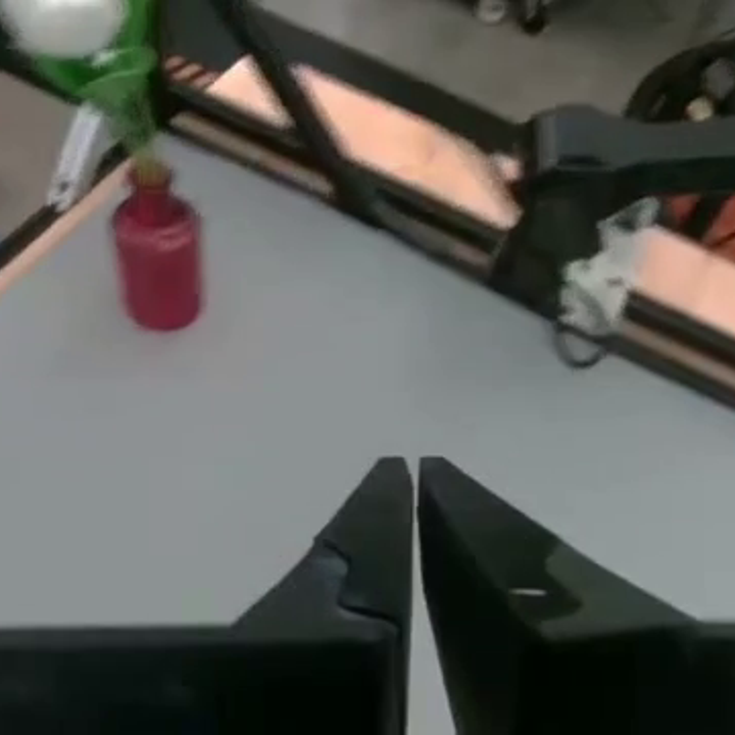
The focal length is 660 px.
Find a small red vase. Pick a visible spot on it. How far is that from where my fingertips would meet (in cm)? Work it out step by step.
Where the fingertips would meet: pixel (412, 484), depth ~ 10.9 cm
Small red vase: pixel (160, 258), depth ~ 43.0 cm
Ahead = object depth - fingertip depth = 43.0 - 10.9 = 32.1 cm
Right of the fingertips ~ -13.4 cm
Down from the fingertips ~ -9.3 cm
Straight-line distance = sqrt(ahead**2 + right**2 + down**2) = sqrt(32.1**2 + (-13.4)**2 + (-9.3)**2) = 36.0 cm
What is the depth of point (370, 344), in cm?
50.8
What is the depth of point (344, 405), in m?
0.48
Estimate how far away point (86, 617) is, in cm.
38.1
